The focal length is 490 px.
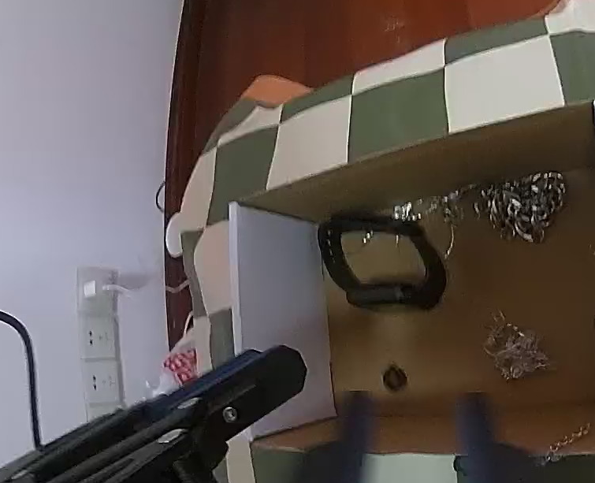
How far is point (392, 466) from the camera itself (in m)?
0.245

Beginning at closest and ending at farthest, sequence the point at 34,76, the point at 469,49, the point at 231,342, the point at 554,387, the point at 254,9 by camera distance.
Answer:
the point at 554,387
the point at 469,49
the point at 231,342
the point at 34,76
the point at 254,9

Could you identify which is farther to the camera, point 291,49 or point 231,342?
point 291,49

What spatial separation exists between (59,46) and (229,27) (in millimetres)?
459

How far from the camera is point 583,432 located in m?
0.142

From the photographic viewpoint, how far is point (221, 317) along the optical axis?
359mm

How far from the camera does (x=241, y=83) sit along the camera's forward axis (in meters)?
1.126

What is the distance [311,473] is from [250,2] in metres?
1.281

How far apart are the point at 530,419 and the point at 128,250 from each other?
3.175 ft

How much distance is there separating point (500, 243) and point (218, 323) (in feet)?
0.737

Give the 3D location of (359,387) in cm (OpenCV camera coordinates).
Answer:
(3.3, 8.1, 26.2)

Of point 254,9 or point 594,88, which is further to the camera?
point 254,9

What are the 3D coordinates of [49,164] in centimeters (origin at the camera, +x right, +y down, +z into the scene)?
(-51.9, -16.3, 90.2)

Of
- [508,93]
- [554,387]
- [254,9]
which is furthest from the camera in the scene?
[254,9]

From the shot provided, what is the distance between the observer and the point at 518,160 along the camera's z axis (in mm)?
196

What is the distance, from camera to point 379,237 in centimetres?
26.6

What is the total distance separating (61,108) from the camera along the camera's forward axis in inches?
36.82

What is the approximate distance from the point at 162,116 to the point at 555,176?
1092mm

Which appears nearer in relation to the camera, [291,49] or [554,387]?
[554,387]

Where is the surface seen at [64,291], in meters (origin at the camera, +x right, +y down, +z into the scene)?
(-0.470, 0.087, 0.886)

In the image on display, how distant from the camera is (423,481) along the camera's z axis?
0.761 feet

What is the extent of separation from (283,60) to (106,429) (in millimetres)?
1002

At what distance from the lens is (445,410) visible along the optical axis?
8.97 inches
